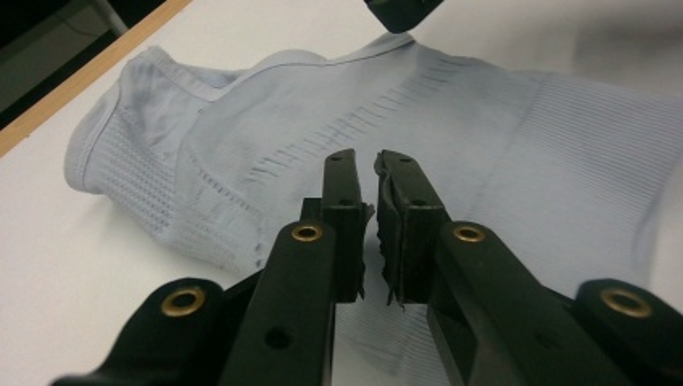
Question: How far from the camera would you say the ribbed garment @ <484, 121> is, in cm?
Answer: 16.0 centimeters

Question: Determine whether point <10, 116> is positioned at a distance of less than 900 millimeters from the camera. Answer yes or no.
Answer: no

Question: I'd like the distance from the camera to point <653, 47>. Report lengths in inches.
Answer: 7.9 inches

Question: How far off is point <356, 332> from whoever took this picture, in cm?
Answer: 11.6 centimeters

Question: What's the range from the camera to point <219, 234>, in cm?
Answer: 14.4 centimeters

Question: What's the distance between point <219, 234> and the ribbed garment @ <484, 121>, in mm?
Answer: 127 millimeters

